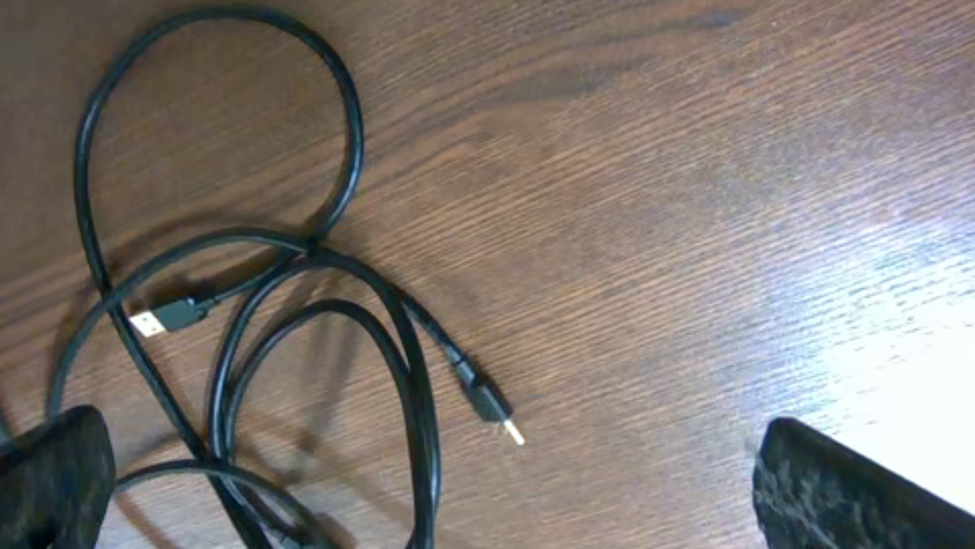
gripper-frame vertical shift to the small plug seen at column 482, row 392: 0.106 m down.
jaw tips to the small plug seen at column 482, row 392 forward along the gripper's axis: 0.137 m.
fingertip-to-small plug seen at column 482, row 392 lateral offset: 0.016 m right.
